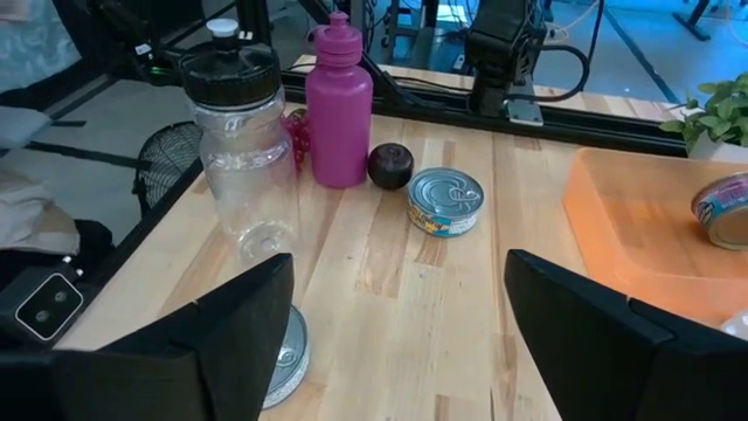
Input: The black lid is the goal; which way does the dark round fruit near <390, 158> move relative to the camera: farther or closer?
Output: Closer
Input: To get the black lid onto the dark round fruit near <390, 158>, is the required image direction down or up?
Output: Down
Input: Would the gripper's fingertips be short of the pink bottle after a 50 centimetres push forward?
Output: No
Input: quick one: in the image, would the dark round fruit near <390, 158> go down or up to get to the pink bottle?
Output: Up
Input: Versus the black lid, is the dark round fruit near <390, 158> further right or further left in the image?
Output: Right
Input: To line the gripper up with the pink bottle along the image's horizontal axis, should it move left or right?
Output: Left
